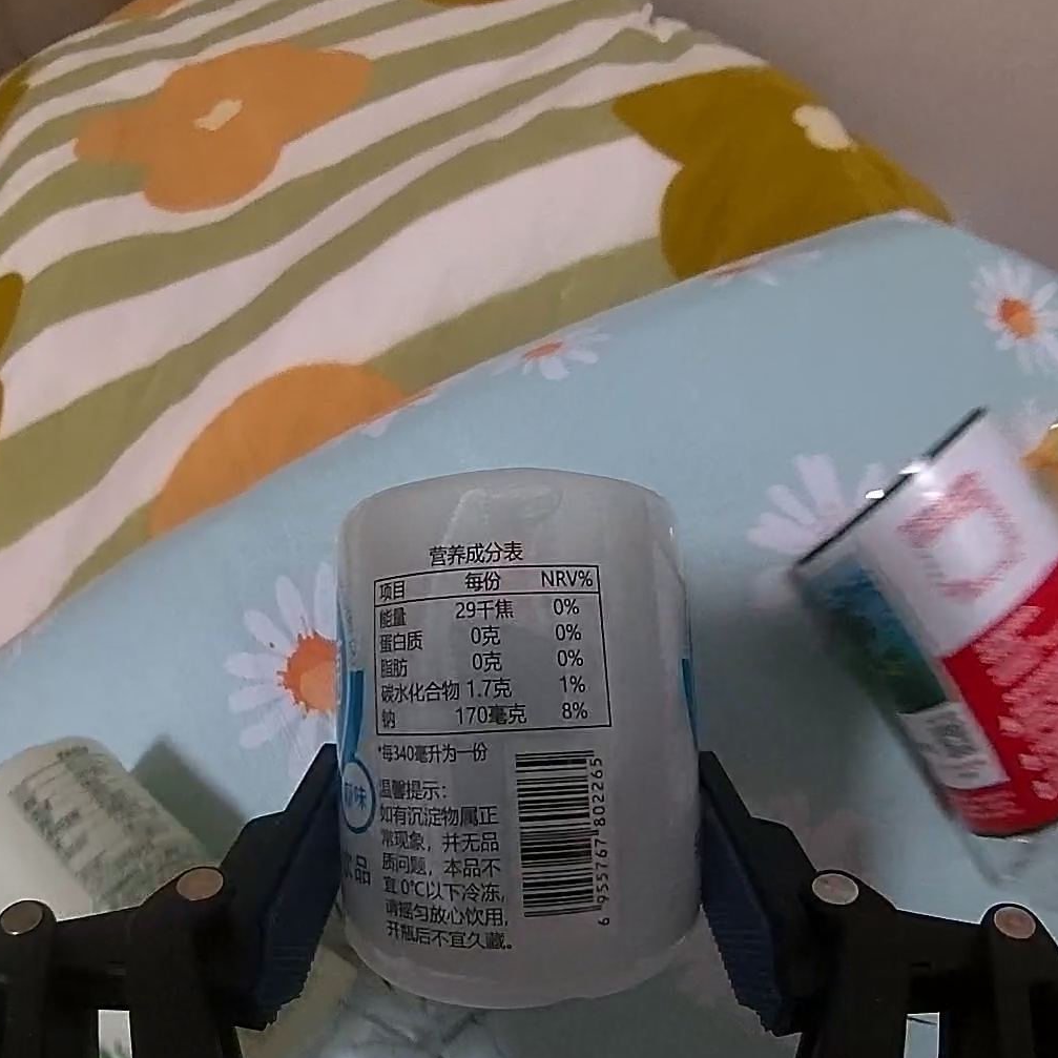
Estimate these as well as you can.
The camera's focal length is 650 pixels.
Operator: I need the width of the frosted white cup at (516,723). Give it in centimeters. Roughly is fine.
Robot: 5 cm
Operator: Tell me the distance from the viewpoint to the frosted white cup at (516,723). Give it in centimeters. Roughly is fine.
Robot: 8 cm
